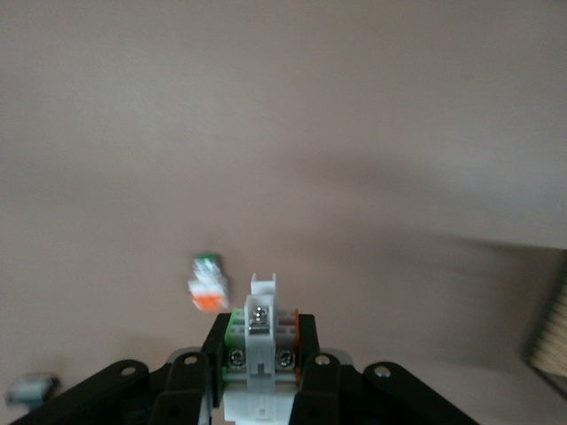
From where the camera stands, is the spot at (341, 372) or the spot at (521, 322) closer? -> The spot at (341, 372).
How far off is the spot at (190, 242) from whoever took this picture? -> 42.4 cm.
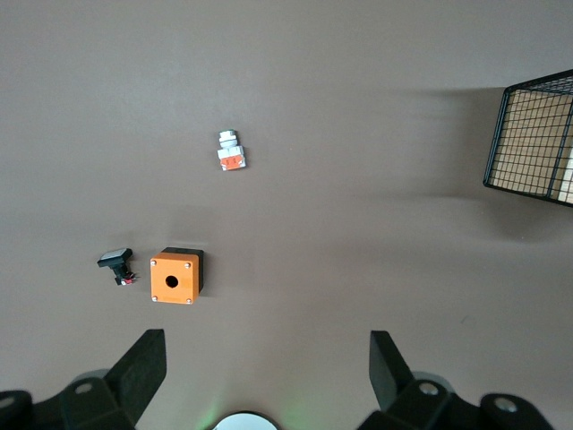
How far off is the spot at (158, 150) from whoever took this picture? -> 59.1 cm.
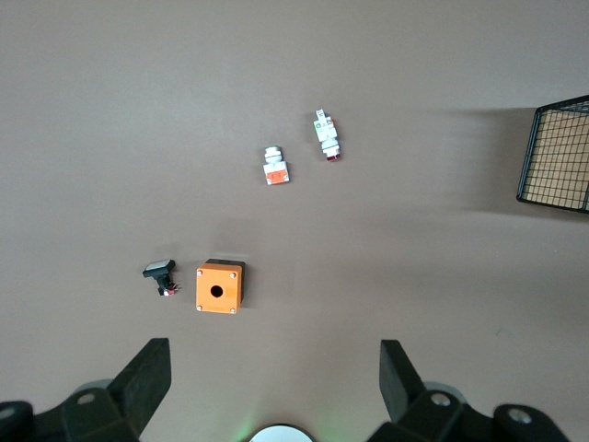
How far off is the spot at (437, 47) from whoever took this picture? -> 58.3 cm.
